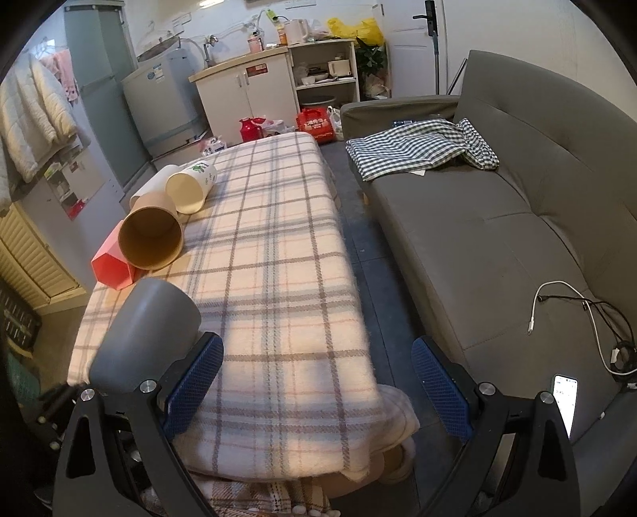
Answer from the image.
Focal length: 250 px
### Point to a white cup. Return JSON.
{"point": [191, 191]}

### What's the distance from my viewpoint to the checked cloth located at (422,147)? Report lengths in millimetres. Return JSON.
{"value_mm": 707}

